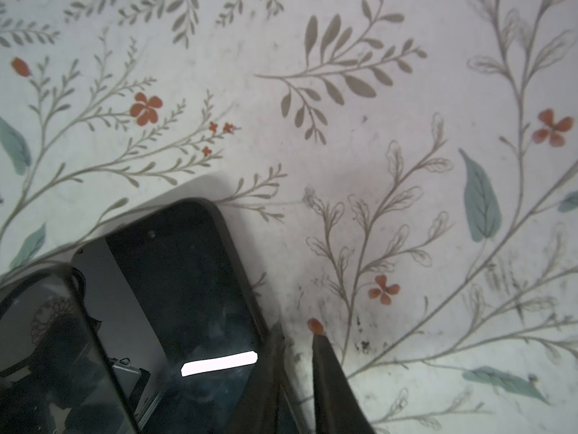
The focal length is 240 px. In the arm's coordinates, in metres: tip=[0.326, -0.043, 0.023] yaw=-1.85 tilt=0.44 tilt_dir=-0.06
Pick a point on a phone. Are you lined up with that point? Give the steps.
Phone: at (170, 300)
Where the gripper would land: (297, 330)
Offset right in the image ≈ -0.052 m
Offset up in the image ≈ 0.015 m
Image right, in the arm's axes = (cos(yaw), sin(yaw)) = (cos(-1.85), sin(-1.85)) = (-0.276, -0.961)
Image up, in the arm's axes = (-sin(yaw), cos(yaw)) = (0.961, -0.276)
Move = offset right · image right + offset up · image up = -0.052 · (-0.276, -0.961) + 0.015 · (0.961, -0.276) = (0.029, 0.046) m
Target = tip + move = (0.326, -0.043) + (0.029, 0.046) = (0.355, 0.003) m
Distance to move = √(0.029² + 0.046²) = 0.054 m
Lined up (within 0.02 m)? 0.054 ≥ 0.02, so no
